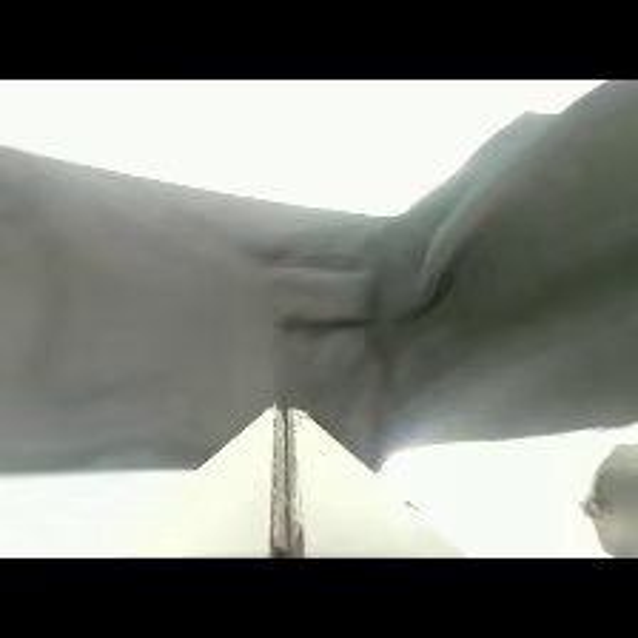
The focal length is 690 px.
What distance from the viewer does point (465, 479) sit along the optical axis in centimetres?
52.2

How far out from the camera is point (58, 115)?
1.163 feet

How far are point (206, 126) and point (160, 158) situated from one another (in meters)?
0.04

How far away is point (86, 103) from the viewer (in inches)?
14.31

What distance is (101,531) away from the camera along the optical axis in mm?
363

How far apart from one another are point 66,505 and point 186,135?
21.5cm

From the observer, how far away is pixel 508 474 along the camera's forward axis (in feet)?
1.80

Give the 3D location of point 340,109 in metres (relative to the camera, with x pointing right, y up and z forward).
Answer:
(0.029, 0.149, 0.461)

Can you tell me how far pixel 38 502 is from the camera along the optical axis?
344mm

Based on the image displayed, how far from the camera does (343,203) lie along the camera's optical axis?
45.6cm

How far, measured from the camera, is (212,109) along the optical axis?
1.334 feet

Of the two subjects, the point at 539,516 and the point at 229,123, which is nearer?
the point at 229,123

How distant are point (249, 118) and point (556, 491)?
40.1 cm

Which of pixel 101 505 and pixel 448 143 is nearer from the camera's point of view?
pixel 101 505

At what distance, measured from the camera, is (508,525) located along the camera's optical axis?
1.797 feet

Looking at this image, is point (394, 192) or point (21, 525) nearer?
point (21, 525)

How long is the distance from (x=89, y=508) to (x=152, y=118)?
21.6 cm

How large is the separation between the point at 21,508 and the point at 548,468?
1.385ft

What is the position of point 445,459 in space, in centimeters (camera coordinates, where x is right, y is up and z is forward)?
(11.0, -9.7, 50.9)

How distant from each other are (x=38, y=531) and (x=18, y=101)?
0.711 feet

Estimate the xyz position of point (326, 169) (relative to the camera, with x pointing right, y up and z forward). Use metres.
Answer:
(0.019, 0.107, 0.454)
